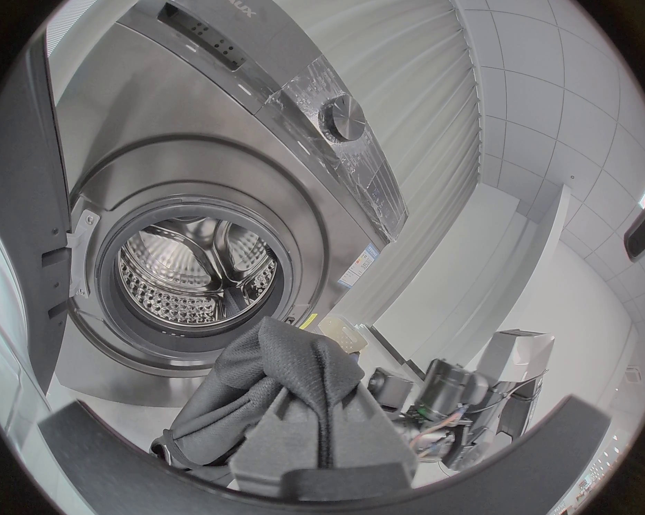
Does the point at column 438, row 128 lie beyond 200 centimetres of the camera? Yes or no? No.
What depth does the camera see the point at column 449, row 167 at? Around 1.37 metres.
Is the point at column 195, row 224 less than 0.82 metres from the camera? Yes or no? Yes.
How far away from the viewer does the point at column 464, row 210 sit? Around 2.12 metres.
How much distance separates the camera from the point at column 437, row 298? Around 2.04 metres.
